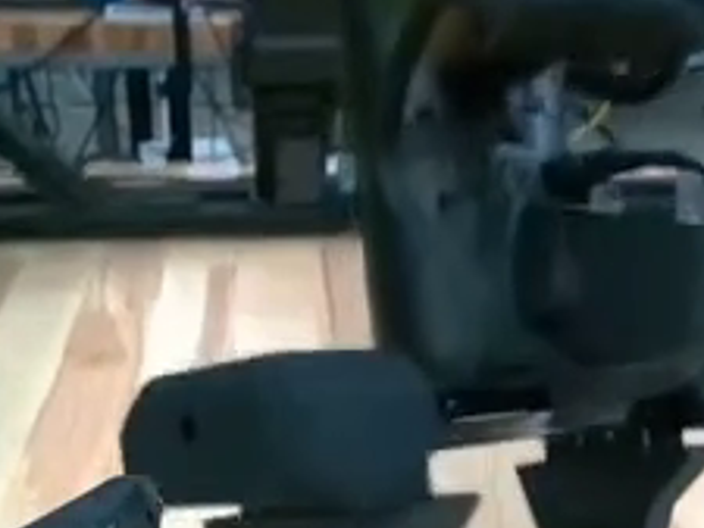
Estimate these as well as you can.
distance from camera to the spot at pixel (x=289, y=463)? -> 17.8 centimeters or so.
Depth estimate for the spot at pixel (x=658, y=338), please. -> Its depth is about 21.2 centimeters.
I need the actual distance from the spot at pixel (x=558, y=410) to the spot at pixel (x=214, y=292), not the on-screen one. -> That's roughly 39.2 centimeters.
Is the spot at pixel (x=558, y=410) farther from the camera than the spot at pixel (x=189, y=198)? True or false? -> False.
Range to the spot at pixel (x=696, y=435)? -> Maybe 27.9 centimeters.
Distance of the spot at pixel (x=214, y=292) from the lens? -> It's about 60.8 centimeters away.
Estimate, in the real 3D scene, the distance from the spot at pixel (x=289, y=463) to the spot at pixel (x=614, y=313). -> The distance is about 8.4 centimeters.
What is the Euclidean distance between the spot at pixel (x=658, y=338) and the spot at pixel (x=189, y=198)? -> Around 53.3 centimeters.
